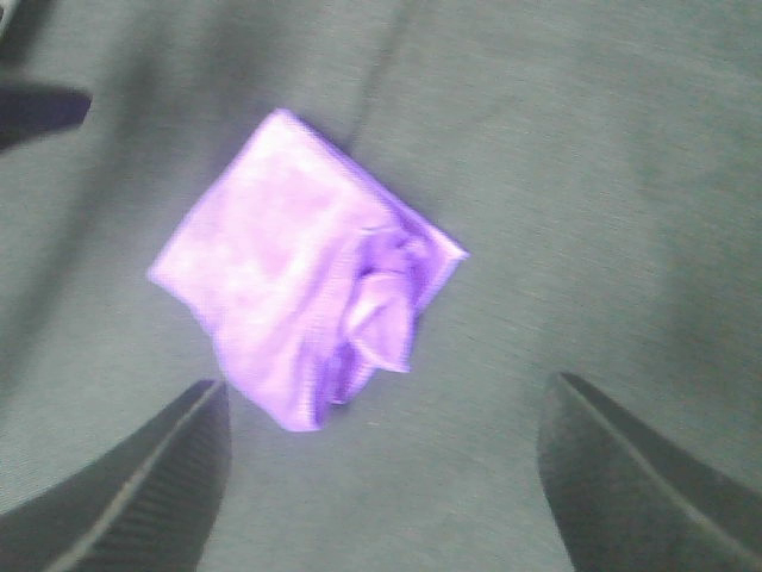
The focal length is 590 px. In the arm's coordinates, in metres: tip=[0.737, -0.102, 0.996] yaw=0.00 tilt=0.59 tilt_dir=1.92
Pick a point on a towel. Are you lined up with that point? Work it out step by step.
Towel: at (308, 275)
Going straight down, the gripper lands at: (464, 392)
Offset right in the picture ≈ -0.090 m
Offset up in the picture ≈ 0.069 m
Picture right, in the arm's axes = (cos(yaw), sin(yaw)) = (cos(0.00), sin(0.00)) = (1.000, 0.000)
Picture up, in the arm's axes = (-sin(yaw), cos(yaw)) = (0.000, 1.000)
Move = offset right * picture right + offset up * picture up = -0.090 * (1.000, 0.000) + 0.069 * (0.000, 1.000) = (-0.090, 0.069) m
New position = tip + move = (0.737, -0.102) + (-0.090, 0.069) = (0.647, -0.033) m
Length of the move = sqrt((-0.090)^2 + 0.069^2) = 0.113 m
Lined up (within 0.02 m)? 0.113 >= 0.02, so no
